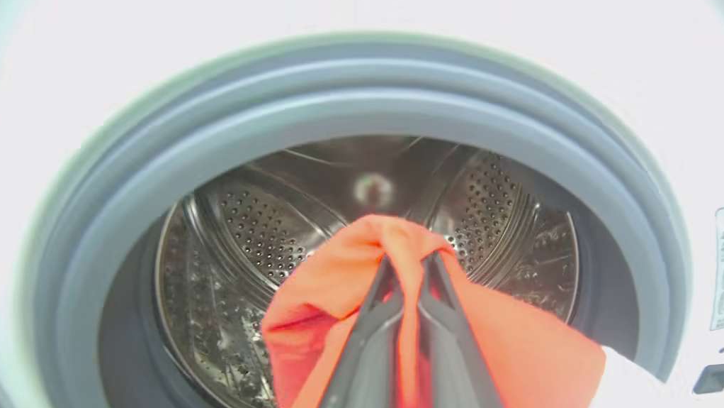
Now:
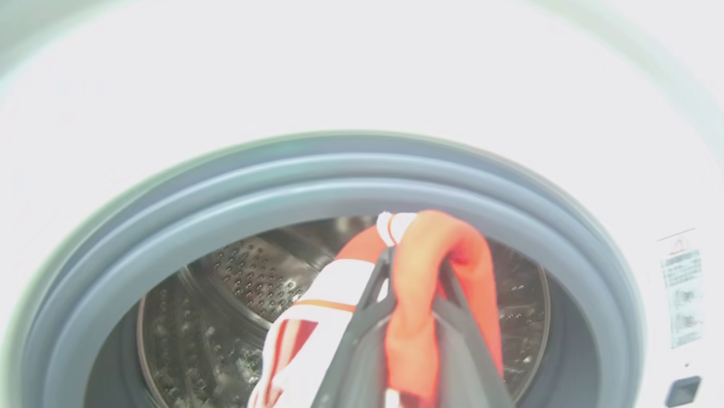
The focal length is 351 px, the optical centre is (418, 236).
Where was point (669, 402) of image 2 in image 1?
[697, 388]
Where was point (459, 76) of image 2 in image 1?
out of view
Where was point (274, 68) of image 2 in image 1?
out of view
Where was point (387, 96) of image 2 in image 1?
out of view
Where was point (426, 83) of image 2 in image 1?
out of view
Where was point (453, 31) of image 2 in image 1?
out of view
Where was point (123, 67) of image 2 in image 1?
out of view
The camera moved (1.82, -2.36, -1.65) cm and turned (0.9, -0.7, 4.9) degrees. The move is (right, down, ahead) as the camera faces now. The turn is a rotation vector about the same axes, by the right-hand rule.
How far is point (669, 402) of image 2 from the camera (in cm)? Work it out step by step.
In image 1: (697, 388)
Lens distortion: too large to triangulate
Estimated depth ≈ 21.5 cm
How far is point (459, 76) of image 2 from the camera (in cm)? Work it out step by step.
In image 1: out of view, so can't triangulate
Estimated depth ≈ 12.7 cm
